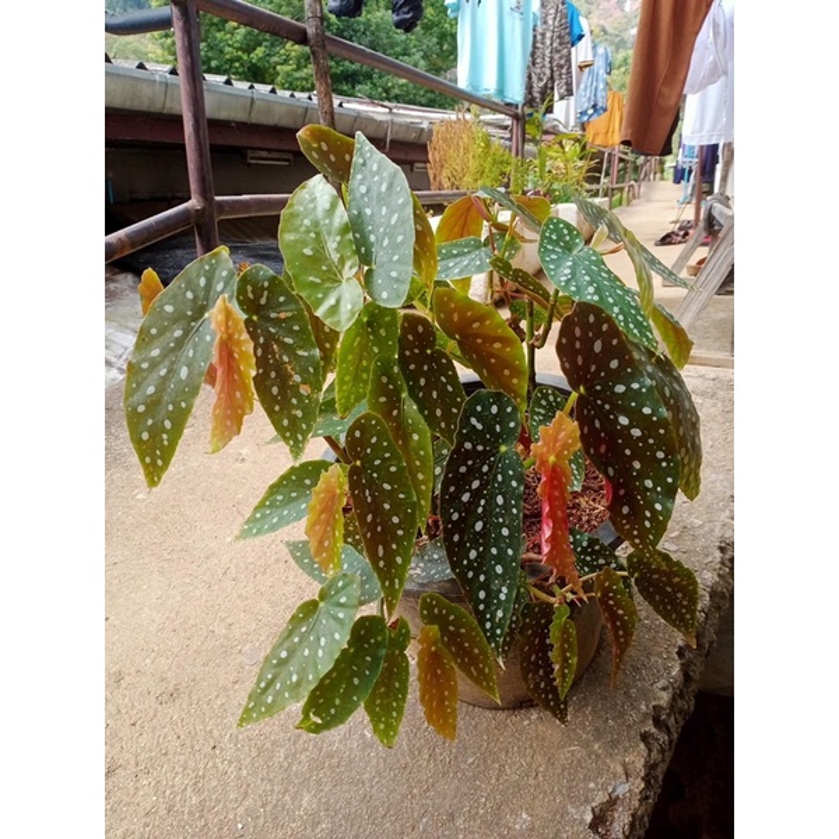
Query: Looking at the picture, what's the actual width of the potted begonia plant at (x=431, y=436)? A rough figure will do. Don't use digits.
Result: sixty-two centimetres
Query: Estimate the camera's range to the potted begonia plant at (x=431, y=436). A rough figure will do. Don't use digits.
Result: ninety-four centimetres
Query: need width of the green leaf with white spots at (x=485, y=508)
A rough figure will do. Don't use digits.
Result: eight centimetres
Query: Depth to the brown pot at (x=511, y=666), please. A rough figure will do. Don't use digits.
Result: one hundred twelve centimetres
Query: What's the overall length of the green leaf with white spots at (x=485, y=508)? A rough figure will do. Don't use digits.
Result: twenty-eight centimetres
